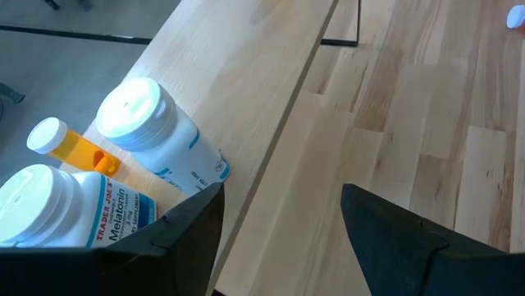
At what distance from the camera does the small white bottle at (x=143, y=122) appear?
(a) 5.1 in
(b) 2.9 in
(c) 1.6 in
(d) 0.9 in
(a)

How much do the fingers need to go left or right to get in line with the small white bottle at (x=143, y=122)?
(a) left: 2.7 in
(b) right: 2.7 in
(a)

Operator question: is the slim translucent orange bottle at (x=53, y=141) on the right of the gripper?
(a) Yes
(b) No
(b)

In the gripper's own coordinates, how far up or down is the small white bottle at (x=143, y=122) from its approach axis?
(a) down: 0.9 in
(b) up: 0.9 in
(b)

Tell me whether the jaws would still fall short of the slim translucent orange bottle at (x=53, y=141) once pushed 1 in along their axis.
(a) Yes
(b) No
(a)

